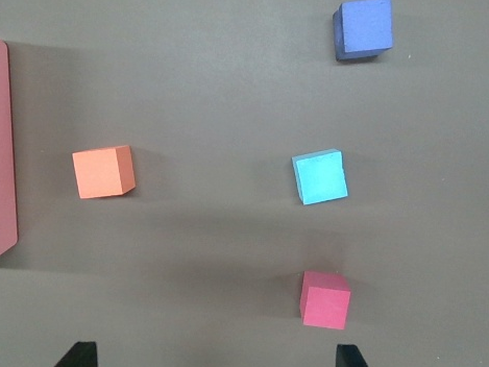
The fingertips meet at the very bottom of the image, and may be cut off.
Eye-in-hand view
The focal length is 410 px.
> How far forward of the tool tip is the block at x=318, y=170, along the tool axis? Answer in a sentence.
The forward distance from the fingertips along the approach axis to the block at x=318, y=170 is 36.5 cm.
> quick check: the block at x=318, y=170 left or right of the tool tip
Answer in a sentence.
To center on the block at x=318, y=170, the arm must translate right.
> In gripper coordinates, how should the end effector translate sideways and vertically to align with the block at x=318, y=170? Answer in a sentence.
The in-plane displacement from the gripper axis to the block at x=318, y=170 amounts to 10.6 cm right and 6.9 cm up.
